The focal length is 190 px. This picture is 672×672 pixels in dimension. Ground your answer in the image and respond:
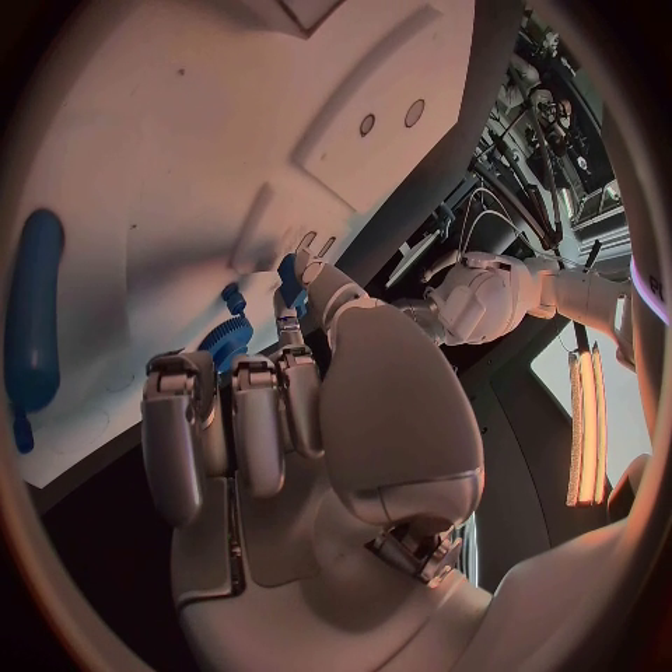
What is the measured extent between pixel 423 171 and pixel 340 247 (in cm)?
16.1

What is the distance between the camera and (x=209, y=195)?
0.066 m

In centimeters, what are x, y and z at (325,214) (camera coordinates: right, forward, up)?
(-0.5, 14.0, 7.7)

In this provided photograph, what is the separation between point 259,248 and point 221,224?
3.0cm

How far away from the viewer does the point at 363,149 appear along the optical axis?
3.92 inches

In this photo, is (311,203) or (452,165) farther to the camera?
(452,165)

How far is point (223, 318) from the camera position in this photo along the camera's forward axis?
148 millimetres

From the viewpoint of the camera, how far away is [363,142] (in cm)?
9.4

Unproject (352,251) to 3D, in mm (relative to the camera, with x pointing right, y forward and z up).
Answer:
(31, 275, 102)

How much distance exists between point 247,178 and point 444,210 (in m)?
1.304

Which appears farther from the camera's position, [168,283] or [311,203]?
[311,203]

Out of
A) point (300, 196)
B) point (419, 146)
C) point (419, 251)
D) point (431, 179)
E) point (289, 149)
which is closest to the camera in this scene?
point (289, 149)

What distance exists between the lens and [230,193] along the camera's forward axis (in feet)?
0.243

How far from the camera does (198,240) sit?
0.078 m

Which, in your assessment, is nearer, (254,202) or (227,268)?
(254,202)

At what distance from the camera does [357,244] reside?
0.887 ft

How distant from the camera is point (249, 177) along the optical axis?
7.5cm

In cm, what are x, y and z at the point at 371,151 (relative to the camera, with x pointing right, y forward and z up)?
(2.8, 10.7, 10.3)

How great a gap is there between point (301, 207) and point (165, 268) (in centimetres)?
8.7

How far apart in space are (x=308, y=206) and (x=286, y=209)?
0.022m

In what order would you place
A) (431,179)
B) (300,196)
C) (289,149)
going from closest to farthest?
(289,149), (300,196), (431,179)

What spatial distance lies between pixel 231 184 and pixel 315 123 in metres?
0.049

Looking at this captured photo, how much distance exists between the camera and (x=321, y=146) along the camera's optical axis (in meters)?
0.080
